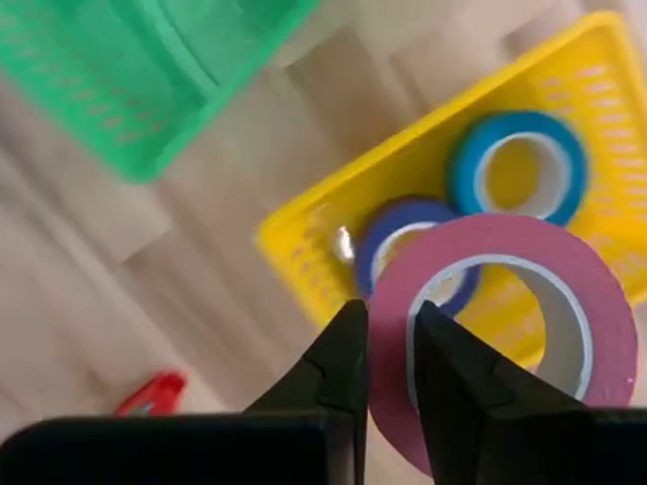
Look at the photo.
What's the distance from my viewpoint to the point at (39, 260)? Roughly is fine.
Looks like 0.23m.
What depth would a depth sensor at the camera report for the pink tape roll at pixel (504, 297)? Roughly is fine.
I'd estimate 0.22m.
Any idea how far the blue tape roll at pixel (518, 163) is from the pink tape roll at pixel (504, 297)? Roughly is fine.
Roughly 0.07m in a straight line.
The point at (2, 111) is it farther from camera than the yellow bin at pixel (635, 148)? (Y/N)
Y
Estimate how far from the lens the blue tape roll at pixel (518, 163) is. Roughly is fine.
0.21m from the camera.
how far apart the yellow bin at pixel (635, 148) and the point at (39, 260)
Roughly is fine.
About 0.28m, straight-line.
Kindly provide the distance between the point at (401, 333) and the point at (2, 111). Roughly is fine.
Around 0.22m.
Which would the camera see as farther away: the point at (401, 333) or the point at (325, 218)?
That would be the point at (325, 218).
